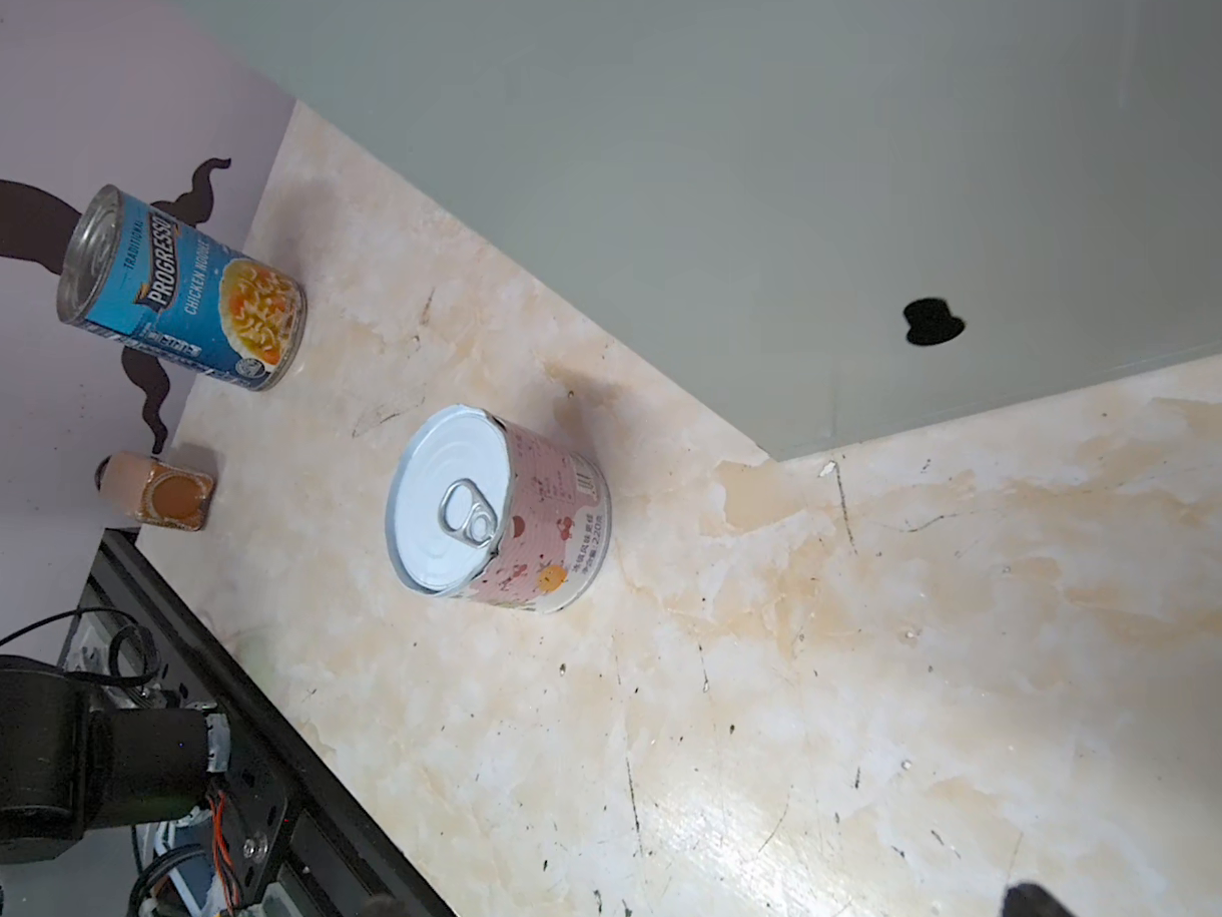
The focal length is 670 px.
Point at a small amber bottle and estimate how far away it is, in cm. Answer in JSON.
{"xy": [158, 490], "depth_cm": 48.0}
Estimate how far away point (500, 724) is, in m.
0.32
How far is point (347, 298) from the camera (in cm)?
46.3
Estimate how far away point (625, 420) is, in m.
0.31
